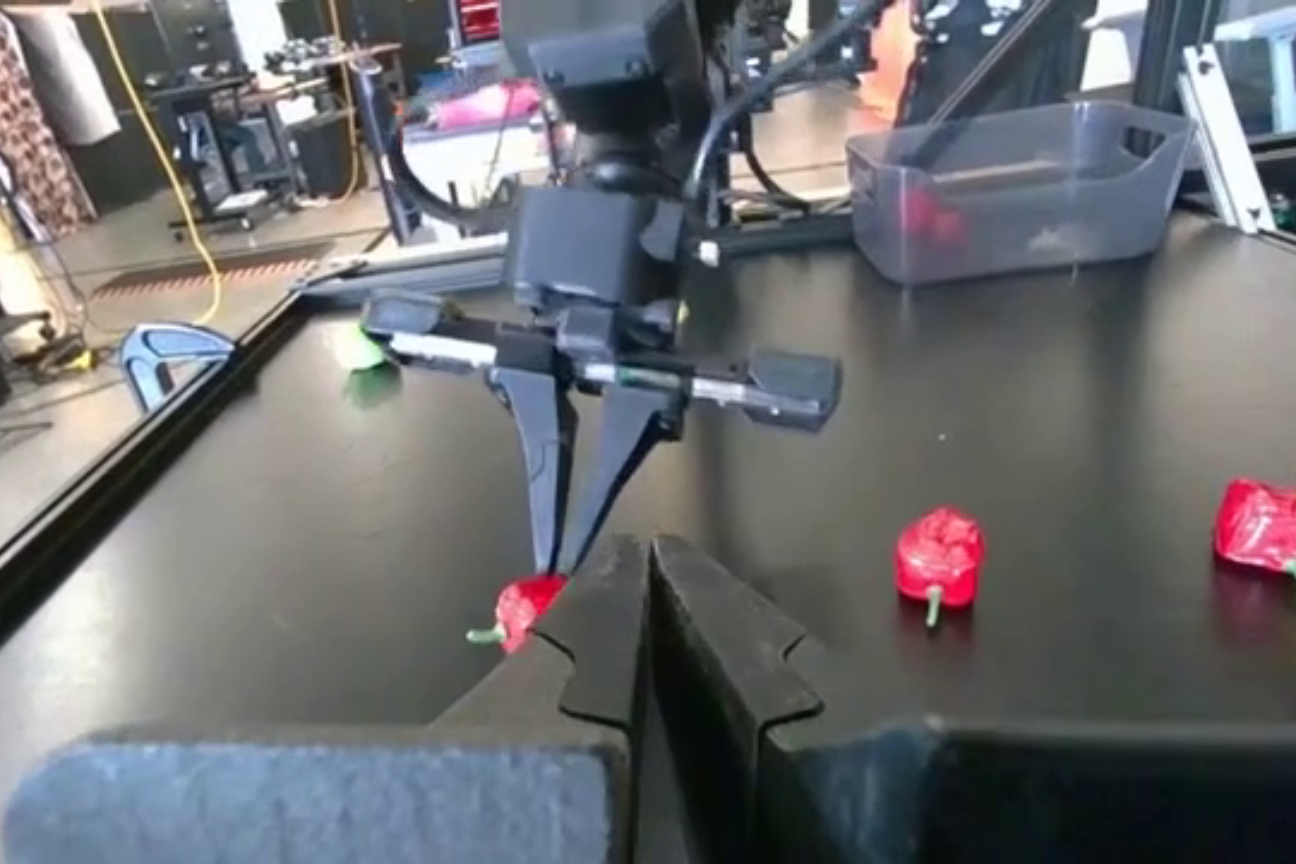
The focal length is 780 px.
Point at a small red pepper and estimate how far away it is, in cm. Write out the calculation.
Location: (942, 548)
Edge pixels: (897, 590), (982, 539)
Span in the image = sqrt((982 - 897)^2 + (590 - 539)^2) = 99 px
Real span ≈ 3.3 cm
Distance from the camera = focal length * real span / span in the image = 780 * 3.3 / 99 = 26.0 cm
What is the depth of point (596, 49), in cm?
24.1
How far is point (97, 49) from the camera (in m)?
4.373
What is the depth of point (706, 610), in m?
0.080
